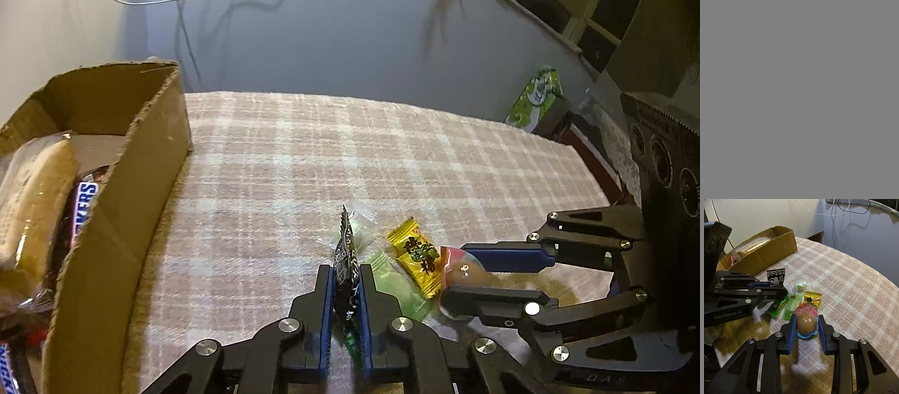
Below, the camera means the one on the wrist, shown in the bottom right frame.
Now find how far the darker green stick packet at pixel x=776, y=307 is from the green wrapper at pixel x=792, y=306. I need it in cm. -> 2.7
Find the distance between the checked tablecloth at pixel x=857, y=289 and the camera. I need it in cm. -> 14.5
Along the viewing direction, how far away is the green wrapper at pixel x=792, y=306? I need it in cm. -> 14.8
